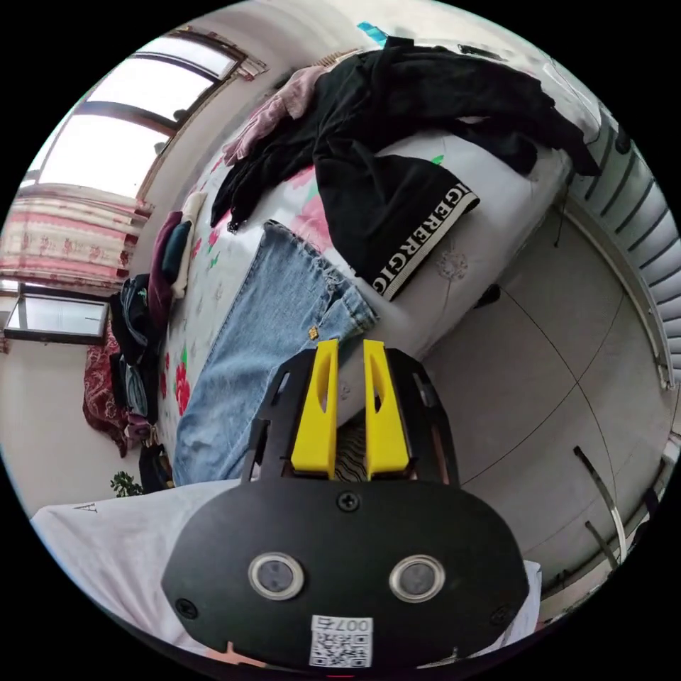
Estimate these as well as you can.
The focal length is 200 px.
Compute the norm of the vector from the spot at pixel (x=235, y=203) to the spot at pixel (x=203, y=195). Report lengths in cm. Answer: 72.2 cm.
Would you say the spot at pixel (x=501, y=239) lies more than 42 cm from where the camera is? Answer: No.
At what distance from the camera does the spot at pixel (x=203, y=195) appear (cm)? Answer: 72.4 cm.
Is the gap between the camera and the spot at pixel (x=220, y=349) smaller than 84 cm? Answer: Yes.
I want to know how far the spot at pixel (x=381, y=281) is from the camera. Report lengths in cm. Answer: 21.1 cm.
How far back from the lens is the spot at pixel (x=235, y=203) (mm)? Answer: 394 mm.
